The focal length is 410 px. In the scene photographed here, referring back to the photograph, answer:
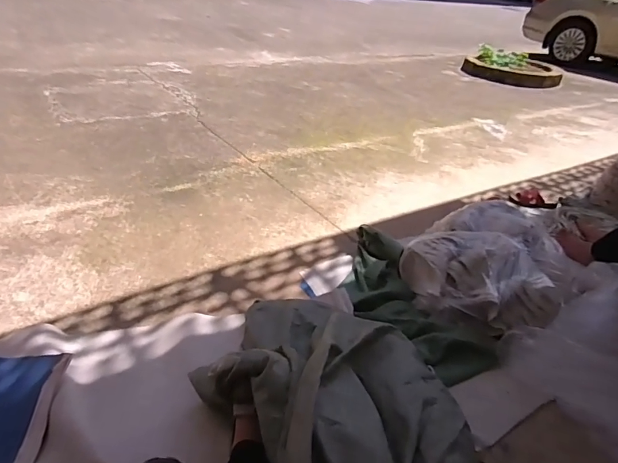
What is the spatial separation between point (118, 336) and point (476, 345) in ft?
3.442

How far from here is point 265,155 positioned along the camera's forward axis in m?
2.442

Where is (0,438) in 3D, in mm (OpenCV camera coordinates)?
(-689, 461, 896)

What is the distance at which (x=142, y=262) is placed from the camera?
4.851ft

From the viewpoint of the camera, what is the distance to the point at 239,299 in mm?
1365

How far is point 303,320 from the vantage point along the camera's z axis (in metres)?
1.209

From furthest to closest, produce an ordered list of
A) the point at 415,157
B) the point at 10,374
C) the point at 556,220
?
the point at 415,157 → the point at 556,220 → the point at 10,374

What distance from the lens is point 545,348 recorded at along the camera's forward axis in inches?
47.08

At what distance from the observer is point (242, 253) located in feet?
5.154

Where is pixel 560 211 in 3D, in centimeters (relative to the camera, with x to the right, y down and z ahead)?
(123.7, -9.8, 207.0)

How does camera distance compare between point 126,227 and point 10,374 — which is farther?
point 126,227

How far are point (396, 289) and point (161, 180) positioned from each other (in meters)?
1.287

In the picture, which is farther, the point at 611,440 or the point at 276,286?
the point at 276,286

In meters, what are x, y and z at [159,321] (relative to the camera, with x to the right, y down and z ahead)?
(-0.457, 0.274, 1.241)

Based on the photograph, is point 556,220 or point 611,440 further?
point 556,220

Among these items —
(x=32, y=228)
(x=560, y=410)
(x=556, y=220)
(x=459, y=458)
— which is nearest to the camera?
(x=459, y=458)

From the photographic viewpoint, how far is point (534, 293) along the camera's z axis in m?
1.334

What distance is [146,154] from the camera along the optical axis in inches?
90.53

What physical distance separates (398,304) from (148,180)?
1.391 meters

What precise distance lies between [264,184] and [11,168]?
1.271 metres

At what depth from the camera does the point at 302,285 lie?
144.6cm

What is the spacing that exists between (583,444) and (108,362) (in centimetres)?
126.8

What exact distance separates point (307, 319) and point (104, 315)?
2.063 feet
